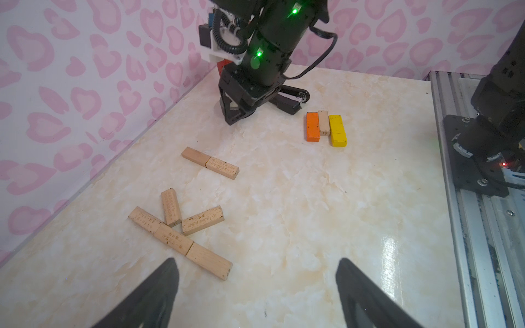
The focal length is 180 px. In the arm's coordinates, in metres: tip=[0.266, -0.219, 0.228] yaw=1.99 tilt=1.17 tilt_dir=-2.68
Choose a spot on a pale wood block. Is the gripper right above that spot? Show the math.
Pale wood block: pixel (210, 216)
Where the gripper would land: (273, 305)
Offset right in the image ≈ -0.108 m
Offset up in the image ≈ 0.126 m
Image right, in the arm's axes = (cos(yaw), sin(yaw)) = (cos(1.99), sin(1.99)) = (-0.407, 0.913)
Image up, in the arm's axes = (-sin(yaw), cos(yaw)) = (-0.913, -0.407)
Move = offset right · image right + offset up · image up = -0.108 · (-0.407, 0.913) + 0.126 · (-0.913, -0.407) = (-0.071, -0.150) m
Goal = tip + move = (0.266, -0.219) + (-0.071, -0.150) = (0.195, -0.369) m
Distance to move = √((-0.071)² + (-0.150)²) = 0.166 m
Lined up (within 0.02 m)? 0.166 ≥ 0.02, so no
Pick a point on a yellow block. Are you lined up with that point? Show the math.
Yellow block: pixel (338, 134)
Where the gripper would land: (273, 305)
Offset right in the image ≈ 0.168 m
Offset up in the image ≈ 0.296 m
Image right, in the arm's axes = (cos(yaw), sin(yaw)) = (cos(1.99), sin(1.99)) = (-0.407, 0.913)
Image up, in the arm's axes = (-sin(yaw), cos(yaw)) = (-0.913, -0.407)
Move = offset right · image right + offset up · image up = 0.168 · (-0.407, 0.913) + 0.296 · (-0.913, -0.407) = (-0.339, 0.033) m
Goal = tip + move = (0.266, -0.219) + (-0.339, 0.033) = (-0.073, -0.186) m
Distance to move = √((-0.339)² + 0.033²) = 0.341 m
Lined up (within 0.02 m)? 0.341 ≥ 0.02, so no
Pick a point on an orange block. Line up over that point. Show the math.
Orange block: pixel (312, 116)
Where the gripper would land: (273, 305)
Offset right in the image ≈ 0.122 m
Offset up in the image ≈ 0.360 m
Image right, in the arm's axes = (cos(yaw), sin(yaw)) = (cos(1.99), sin(1.99)) = (-0.407, 0.913)
Image up, in the arm's axes = (-sin(yaw), cos(yaw)) = (-0.913, -0.407)
Move = offset right · image right + offset up · image up = 0.122 · (-0.407, 0.913) + 0.360 · (-0.913, -0.407) = (-0.378, -0.035) m
Goal = tip + move = (0.266, -0.219) + (-0.378, -0.035) = (-0.112, -0.254) m
Distance to move = √((-0.378)² + (-0.035)²) = 0.380 m
Lined up before moving (within 0.02 m)? 0.380 ≥ 0.02, so no
